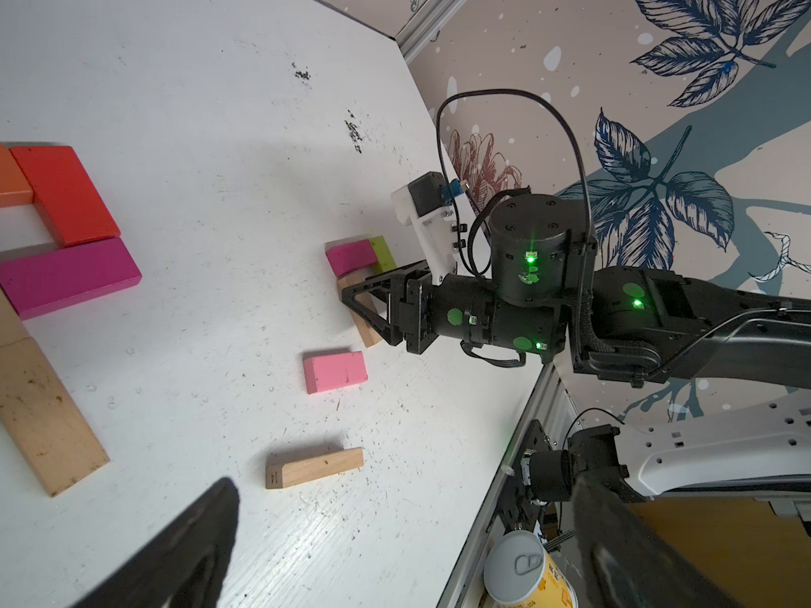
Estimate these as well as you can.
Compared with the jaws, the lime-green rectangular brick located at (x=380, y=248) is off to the left.
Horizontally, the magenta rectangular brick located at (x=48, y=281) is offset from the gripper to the left.
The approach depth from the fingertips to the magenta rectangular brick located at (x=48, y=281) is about 114 mm.
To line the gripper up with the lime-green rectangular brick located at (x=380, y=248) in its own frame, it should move 28 mm left and 52 mm down.
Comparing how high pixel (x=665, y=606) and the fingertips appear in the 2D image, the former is lower.
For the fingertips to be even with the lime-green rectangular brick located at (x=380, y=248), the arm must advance 341 mm.
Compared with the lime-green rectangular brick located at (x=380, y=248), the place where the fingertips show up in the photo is lower.
